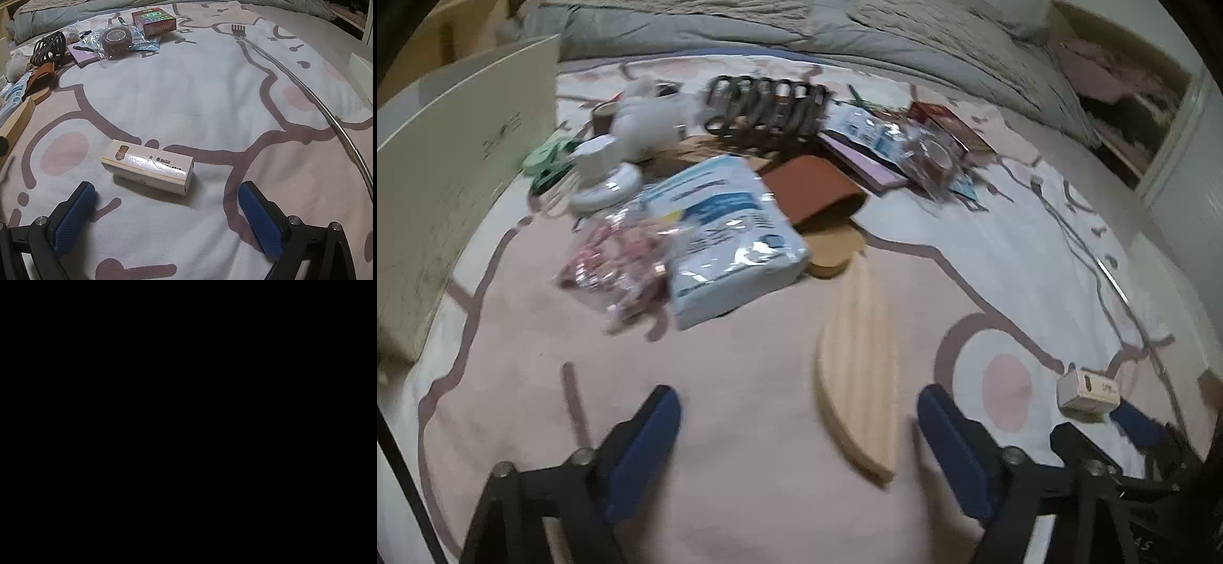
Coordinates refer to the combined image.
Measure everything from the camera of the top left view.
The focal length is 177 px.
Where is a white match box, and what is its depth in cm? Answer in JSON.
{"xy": [149, 164], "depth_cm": 9.8}
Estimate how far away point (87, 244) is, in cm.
8.0
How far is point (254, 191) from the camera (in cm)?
8.4
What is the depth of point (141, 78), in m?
0.185
